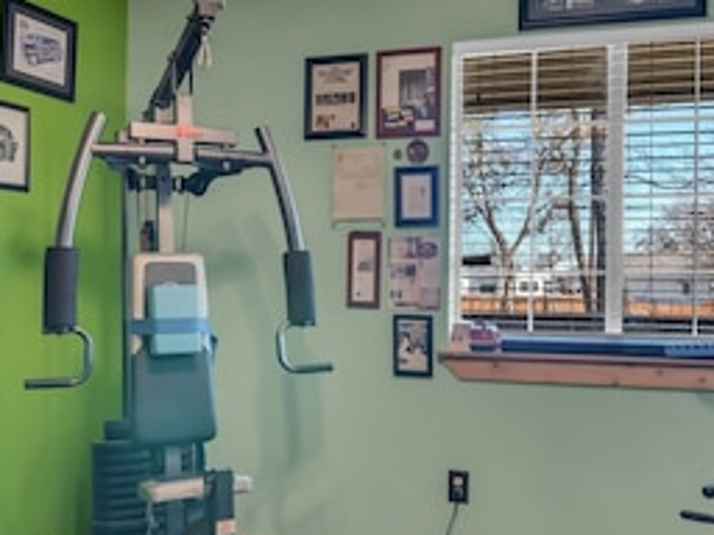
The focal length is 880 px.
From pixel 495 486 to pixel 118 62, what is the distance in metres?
2.47

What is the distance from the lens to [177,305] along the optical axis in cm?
299

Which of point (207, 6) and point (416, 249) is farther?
point (416, 249)

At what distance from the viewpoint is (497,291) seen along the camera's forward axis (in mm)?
3437

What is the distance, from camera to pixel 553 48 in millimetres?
3388

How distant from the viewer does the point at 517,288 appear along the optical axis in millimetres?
3405

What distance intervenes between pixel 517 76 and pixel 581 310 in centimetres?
95

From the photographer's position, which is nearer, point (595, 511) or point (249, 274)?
point (595, 511)

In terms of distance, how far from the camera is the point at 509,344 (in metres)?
3.38

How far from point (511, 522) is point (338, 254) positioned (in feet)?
4.18

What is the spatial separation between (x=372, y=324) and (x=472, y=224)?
579mm

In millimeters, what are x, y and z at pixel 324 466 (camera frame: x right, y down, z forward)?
(-124, 834, 3673)

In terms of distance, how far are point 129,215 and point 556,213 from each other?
190cm

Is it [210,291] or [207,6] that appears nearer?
[207,6]

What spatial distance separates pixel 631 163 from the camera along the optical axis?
3244 millimetres

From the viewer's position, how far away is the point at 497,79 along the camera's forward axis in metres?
3.47

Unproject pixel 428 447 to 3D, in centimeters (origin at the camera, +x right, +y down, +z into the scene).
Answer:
(29, 72, 349)

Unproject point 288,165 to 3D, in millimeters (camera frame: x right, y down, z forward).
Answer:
(-276, -425, 3792)

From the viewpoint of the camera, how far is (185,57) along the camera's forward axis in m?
2.97

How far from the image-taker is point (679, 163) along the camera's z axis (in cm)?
317

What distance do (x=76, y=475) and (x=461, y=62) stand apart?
7.69 feet
